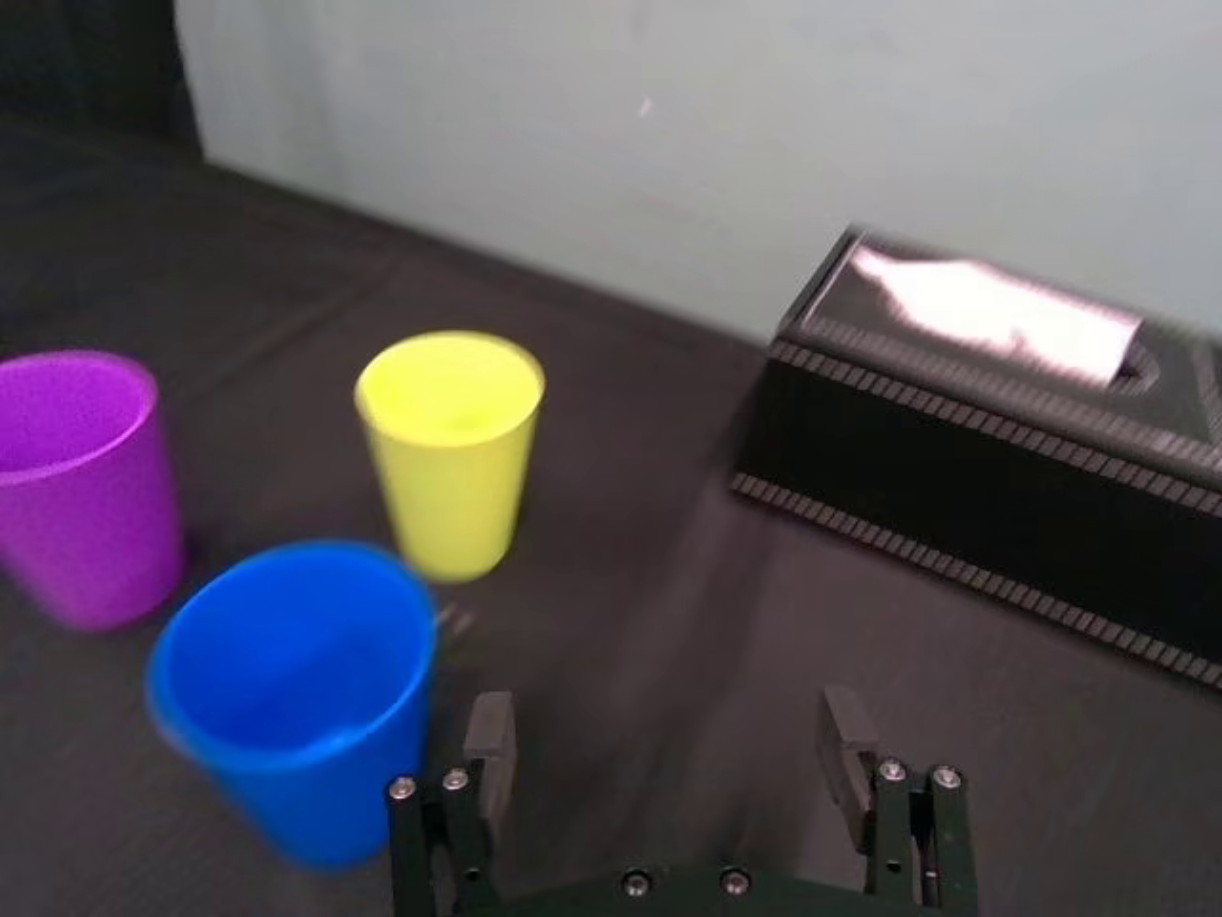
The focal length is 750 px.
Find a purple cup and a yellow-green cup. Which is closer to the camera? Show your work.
Purple cup: at (81, 490), depth ~ 22.4 cm
Yellow-green cup: at (453, 449), depth ~ 24.9 cm
Comparison: 22.4 < 24.9
Closer: purple cup
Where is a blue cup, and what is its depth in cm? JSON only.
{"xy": [296, 686], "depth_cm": 23.0}
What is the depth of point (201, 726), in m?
0.188
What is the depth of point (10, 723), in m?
0.242
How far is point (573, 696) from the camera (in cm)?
27.5
